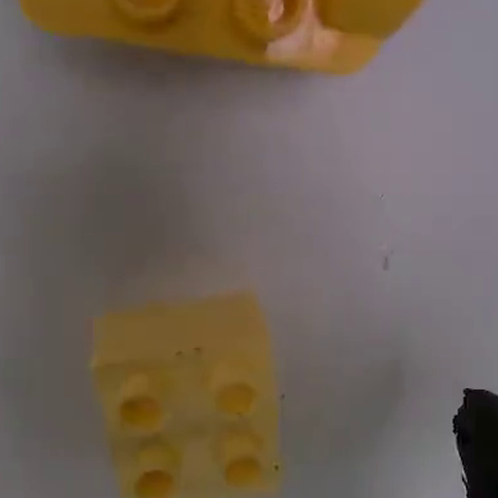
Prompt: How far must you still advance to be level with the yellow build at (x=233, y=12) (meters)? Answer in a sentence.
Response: Ignoring sideways offset, the yellow build at (x=233, y=12) is ahead of the fingertips along the tool axis by 0.007 meters.

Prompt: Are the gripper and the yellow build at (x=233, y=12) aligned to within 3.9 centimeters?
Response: no

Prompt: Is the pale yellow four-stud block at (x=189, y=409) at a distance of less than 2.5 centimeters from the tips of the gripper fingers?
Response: yes

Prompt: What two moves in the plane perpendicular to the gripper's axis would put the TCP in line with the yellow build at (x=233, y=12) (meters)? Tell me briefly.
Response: Shift 0.002 meters to the right and 0.071 meters up.

